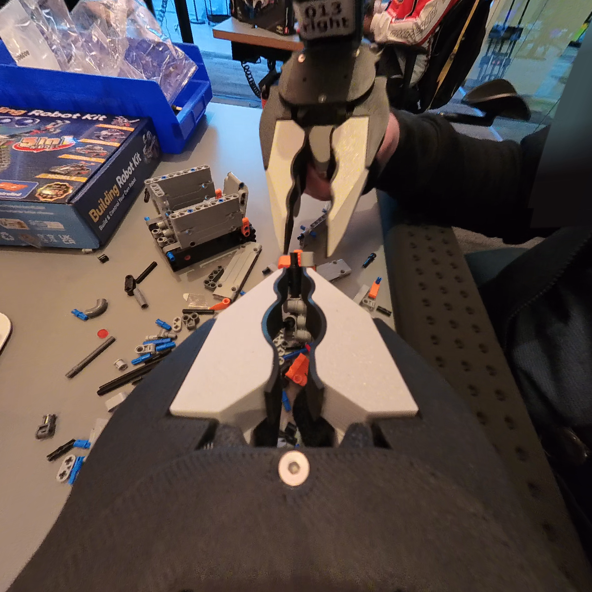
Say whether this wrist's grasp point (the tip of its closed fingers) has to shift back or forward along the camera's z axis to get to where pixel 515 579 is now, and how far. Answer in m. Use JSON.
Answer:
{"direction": "back", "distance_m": 0.115}

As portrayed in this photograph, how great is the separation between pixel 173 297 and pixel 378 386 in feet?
0.82

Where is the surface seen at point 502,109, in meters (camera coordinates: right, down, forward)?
(0.378, -0.341, 0.455)

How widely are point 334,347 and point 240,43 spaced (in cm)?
185.6

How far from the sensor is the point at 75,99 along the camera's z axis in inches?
14.28

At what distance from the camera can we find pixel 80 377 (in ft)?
0.69

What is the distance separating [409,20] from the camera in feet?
4.20

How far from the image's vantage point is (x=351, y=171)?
0.17 m

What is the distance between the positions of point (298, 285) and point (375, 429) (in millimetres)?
89

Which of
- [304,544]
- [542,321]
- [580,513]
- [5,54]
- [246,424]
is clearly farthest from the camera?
[5,54]

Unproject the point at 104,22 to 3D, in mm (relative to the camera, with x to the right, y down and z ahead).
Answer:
(-298, -425, 386)

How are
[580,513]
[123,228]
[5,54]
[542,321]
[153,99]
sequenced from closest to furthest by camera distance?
[580,513] → [542,321] → [123,228] → [153,99] → [5,54]

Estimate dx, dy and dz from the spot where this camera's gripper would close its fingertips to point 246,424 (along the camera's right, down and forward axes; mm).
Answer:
(-14, 52, -82)

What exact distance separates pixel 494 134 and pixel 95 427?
3.12m

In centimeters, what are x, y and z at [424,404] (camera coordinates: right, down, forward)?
(3.4, 2.8, 6.5)

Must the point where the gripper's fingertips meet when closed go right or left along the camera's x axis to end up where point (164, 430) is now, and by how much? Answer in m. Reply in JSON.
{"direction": "left", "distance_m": 0.032}

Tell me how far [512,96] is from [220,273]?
1.867ft

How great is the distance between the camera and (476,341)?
23.9 centimetres

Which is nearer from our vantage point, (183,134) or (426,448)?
(426,448)

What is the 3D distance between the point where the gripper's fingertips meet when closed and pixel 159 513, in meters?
0.12

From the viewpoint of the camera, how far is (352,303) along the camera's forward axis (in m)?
0.10

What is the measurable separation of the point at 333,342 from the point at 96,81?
493 mm

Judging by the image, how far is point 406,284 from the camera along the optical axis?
0.28 metres

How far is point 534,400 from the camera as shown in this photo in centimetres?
23.0

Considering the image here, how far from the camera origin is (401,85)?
59.17 inches

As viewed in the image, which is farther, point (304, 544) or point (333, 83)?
point (333, 83)

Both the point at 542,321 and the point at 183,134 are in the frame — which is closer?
the point at 542,321
